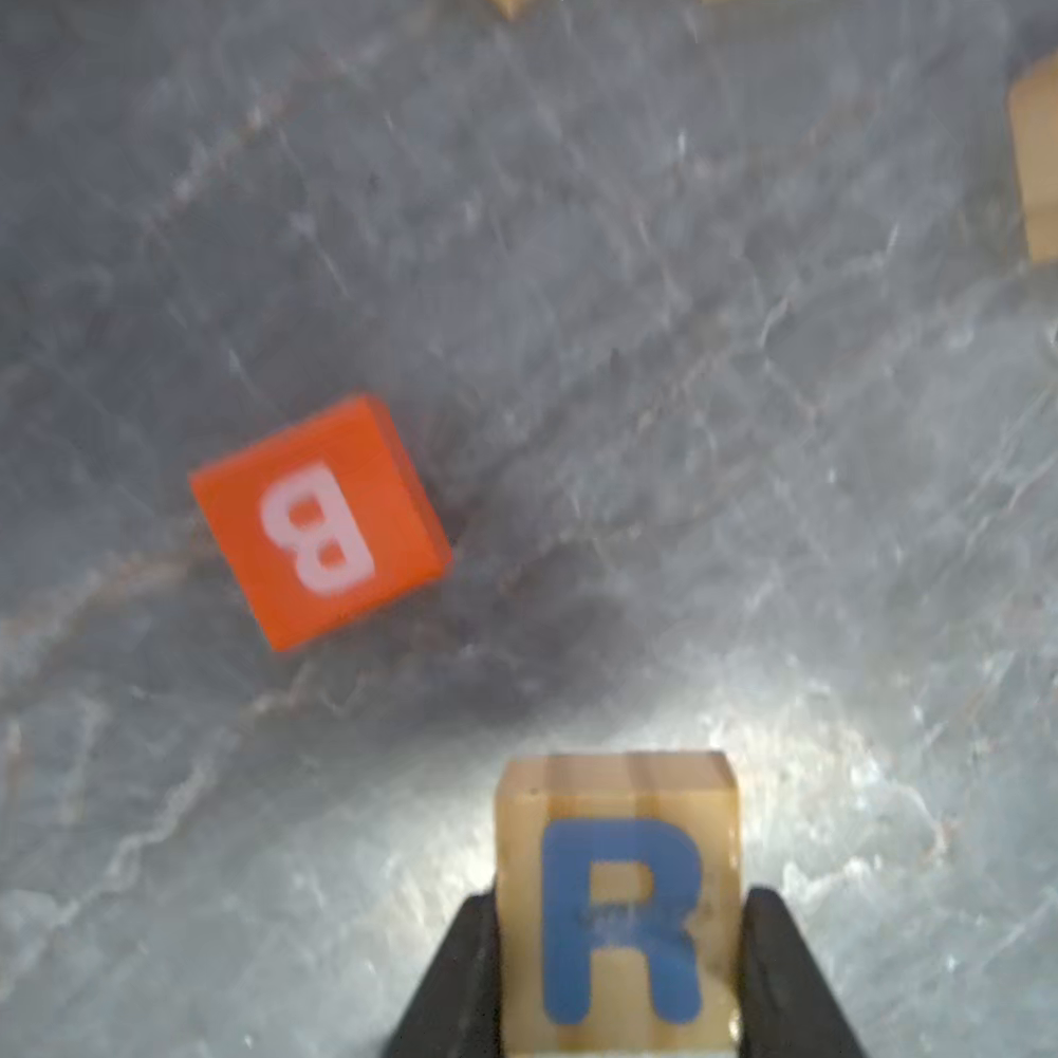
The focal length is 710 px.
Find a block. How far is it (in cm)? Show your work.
Position in the image: (617, 830)
Edge pixels: (497, 906), (740, 899)
Span in the image = sqrt((740 - 497)^2 + (906 - 899)^2) = 243 px
Actual span: about 2.8 cm
Distance = focal length * actual span / span in the image = 710 * 2.8 / 243 = 8.2 cm
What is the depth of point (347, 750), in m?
0.131
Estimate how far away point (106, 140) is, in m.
0.115
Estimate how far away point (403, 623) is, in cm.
13.0
